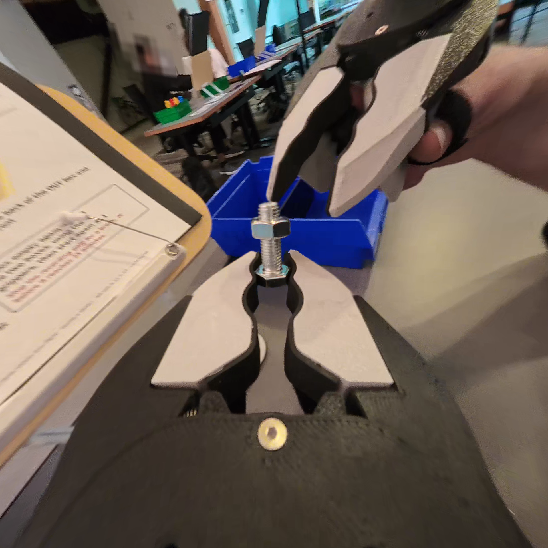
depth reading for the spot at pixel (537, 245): 0.290 metres
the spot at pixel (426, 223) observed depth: 0.368 metres
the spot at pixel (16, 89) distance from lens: 0.214 metres
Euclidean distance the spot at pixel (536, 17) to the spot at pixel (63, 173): 5.809 metres
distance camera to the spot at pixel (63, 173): 0.206 metres
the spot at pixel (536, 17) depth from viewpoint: 3.104 metres
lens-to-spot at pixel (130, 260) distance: 0.201 metres
